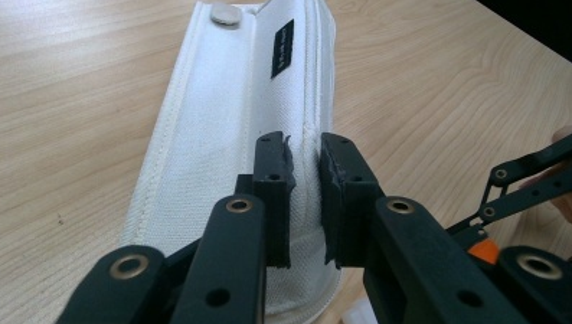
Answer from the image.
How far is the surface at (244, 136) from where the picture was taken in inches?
7.8 inches
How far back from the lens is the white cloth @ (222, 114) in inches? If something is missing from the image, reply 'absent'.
8.2 inches
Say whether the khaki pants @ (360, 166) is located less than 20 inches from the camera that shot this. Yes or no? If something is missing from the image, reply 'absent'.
absent
